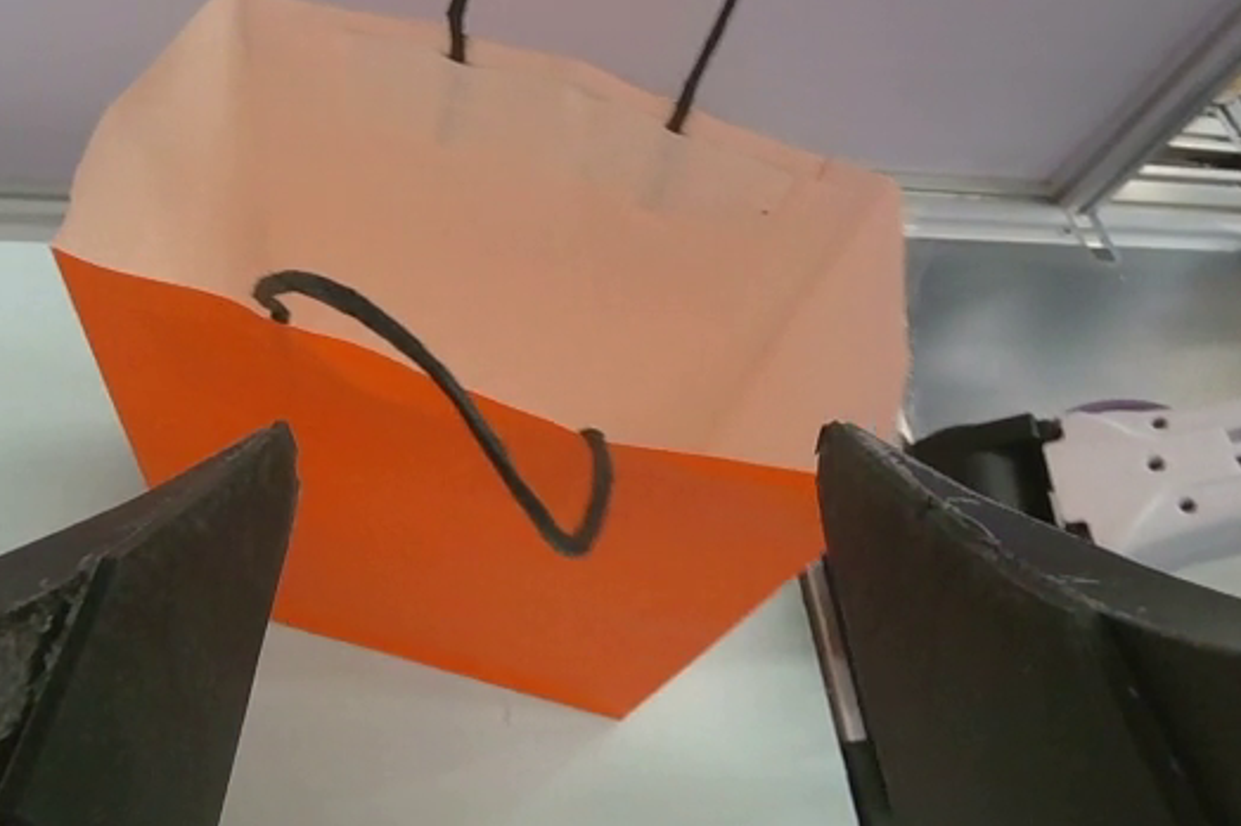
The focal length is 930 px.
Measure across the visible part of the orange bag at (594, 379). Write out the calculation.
True size ≈ 22.2 cm
Edges: (359, 15), (745, 611)
Size in the image = √((745 - 359)² + (611 - 15)²) = 710 px
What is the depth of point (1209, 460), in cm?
33.7
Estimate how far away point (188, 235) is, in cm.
28.1
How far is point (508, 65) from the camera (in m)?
0.29
